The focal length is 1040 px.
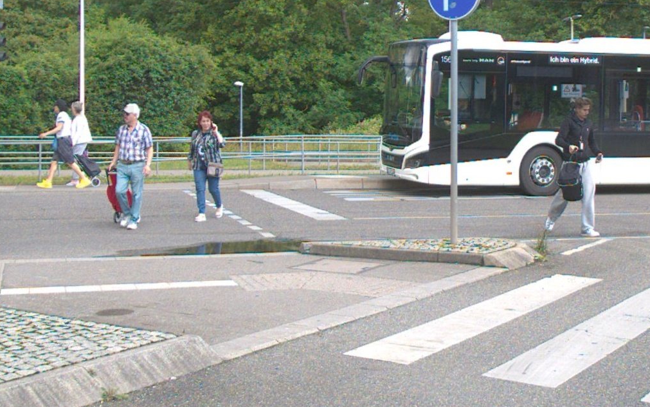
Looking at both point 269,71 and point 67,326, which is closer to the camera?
point 67,326

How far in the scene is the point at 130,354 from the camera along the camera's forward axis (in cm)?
626

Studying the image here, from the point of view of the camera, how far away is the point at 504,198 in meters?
19.5

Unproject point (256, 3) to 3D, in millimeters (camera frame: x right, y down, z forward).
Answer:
(-4044, -11291, 61319)

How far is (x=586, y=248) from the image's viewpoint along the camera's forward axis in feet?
39.5

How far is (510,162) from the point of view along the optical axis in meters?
19.9

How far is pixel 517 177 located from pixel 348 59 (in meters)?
44.8

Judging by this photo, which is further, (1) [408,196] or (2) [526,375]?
(1) [408,196]

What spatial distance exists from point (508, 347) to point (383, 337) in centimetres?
88

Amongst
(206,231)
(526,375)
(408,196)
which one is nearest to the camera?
(526,375)

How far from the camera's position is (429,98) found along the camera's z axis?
1932cm

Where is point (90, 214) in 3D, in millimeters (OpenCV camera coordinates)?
(-3581, 149, 16148)

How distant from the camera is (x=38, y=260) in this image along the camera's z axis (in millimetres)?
11173

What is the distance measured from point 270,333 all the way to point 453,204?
11.0 meters

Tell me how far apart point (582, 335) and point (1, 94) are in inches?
1309

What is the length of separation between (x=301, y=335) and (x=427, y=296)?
6.22ft

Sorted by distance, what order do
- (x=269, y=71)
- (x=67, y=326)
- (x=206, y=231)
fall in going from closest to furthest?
(x=67, y=326) → (x=206, y=231) → (x=269, y=71)

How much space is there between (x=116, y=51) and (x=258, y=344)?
36505 mm

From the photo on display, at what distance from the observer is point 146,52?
41618mm

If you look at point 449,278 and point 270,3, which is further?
point 270,3

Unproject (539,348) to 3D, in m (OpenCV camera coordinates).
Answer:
(1.45, 0.93, 7.03)

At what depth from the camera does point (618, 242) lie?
1262 cm

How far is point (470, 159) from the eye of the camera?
1983 centimetres
